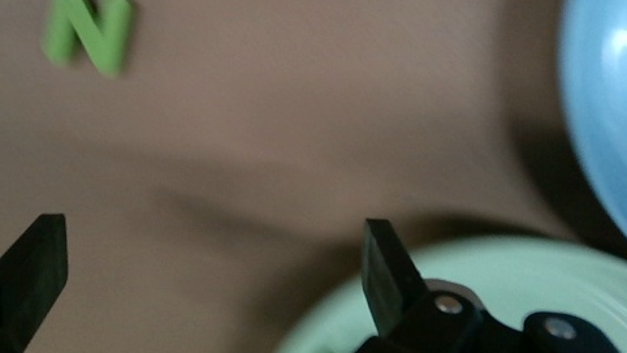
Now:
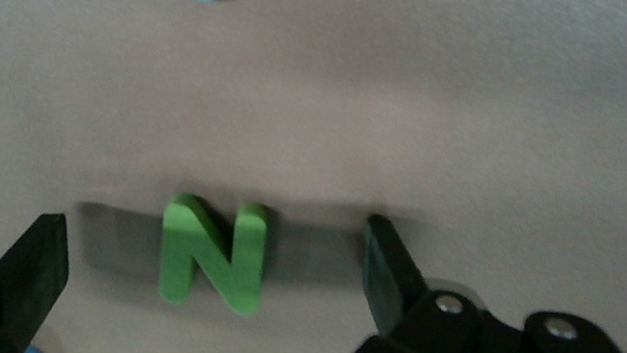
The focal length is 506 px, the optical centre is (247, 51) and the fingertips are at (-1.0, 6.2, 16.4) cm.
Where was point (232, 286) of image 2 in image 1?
[102, 52]
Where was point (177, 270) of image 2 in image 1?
[58, 29]
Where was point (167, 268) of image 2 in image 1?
[49, 26]
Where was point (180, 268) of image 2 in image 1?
[60, 28]
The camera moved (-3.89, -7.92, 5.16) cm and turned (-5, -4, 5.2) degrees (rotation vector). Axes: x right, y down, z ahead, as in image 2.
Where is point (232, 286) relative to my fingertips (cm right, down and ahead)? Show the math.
Match in image 1: (102, 52)
Lens distortion: small
With the camera's turn undone = (102, 52) rotated by (5, 4, -5.2) degrees = (138, 20)
Shift in y = 20 - 286 = -266 px
Pixels from centre = 20 - 51 = -31 px
Depth = (focal length * move down - pixels from centre * move ahead) / shift = (506 * (-7.92) - (-31) * 5.16) / (-266) = (-4007.52 - (-159.96)) / (-266) = -3847.56 / (-266) = 14.5 cm
Right of the camera = (x - centre x) * depth / focal length = (232 - 247) * 14.5 / 506 = -0.4 cm
Down from the camera = (y - centre y) * depth / focal length = (286 - 51) * 14.5 / 506 = 6.7 cm
From the fingertips = (right, down, depth) - fingertips = (-0.4, 6.7, 14.5) - (-1.0, 6.2, 16.4) = (0.6, 0.5, -1.9) cm
Would closing now pinch that exact spot? yes
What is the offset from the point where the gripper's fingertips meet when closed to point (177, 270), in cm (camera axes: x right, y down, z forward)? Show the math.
Match in image 1: (58, 29)
Lens distortion: small
With the camera's turn undone = (58, 29) rotated by (5, 4, -5.2) degrees = (93, 1)
Shift in y = 1 - 270 = -269 px
Pixels from centre = 1 - 51 = -50 px
Depth = (focal length * move down - pixels from centre * move ahead) / shift = (506 * (-7.92) - (-50) * 5.16) / (-269) = (-4007.52 - (-258)) / (-269) = -3749.52 / (-269) = 13.9 cm
Right of the camera = (x - centre x) * depth / focal length = (177 - 247) * 13.9 / 506 = -1.9 cm
Down from the camera = (y - centre y) * depth / focal length = (270 - 51) * 13.9 / 506 = 6.0 cm
From the fingertips = (right, down, depth) - fingertips = (-1.9, 6.0, 13.9) - (-1.0, 6.2, 16.4) = (-0.9, -0.2, -2.5) cm
Would closing now pinch that exact spot? maybe
